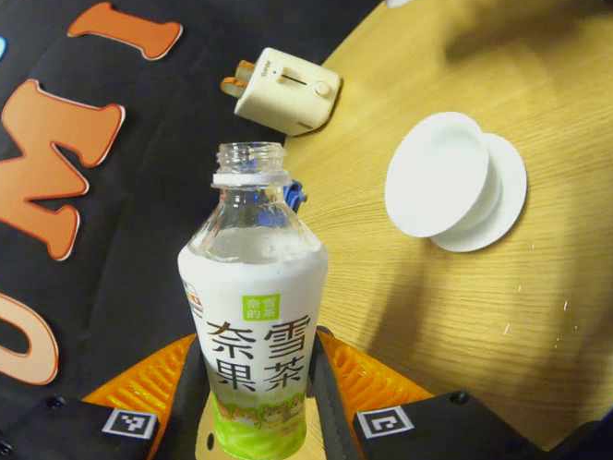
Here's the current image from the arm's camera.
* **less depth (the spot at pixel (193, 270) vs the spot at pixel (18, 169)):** spot at pixel (193, 270)
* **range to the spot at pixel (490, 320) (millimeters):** 161
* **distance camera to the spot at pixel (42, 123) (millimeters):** 406
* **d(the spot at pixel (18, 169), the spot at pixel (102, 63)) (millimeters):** 334
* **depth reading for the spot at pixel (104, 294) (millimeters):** 506
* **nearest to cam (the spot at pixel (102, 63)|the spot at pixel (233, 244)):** spot at pixel (233, 244)
